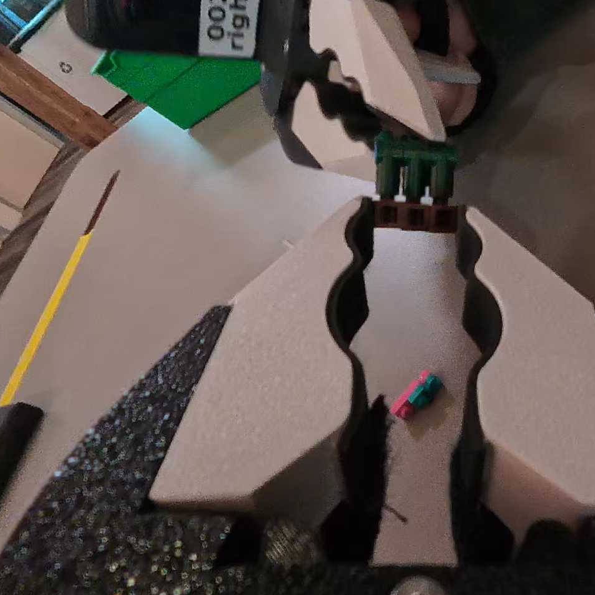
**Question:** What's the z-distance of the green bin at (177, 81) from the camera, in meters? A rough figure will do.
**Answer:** The green bin at (177, 81) sits about 0.55 meters away.

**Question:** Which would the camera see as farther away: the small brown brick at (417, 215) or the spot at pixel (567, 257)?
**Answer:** The spot at pixel (567, 257).

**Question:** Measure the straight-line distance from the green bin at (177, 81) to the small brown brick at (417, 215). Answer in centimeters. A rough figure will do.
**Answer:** It's about 48 centimeters.

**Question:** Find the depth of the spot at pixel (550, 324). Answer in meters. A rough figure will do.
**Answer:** About 0.08 meters from the camera.

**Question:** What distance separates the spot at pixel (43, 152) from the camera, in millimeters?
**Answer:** About 5103 millimeters.

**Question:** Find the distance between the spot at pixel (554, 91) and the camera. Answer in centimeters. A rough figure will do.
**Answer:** It's about 23 centimeters away.

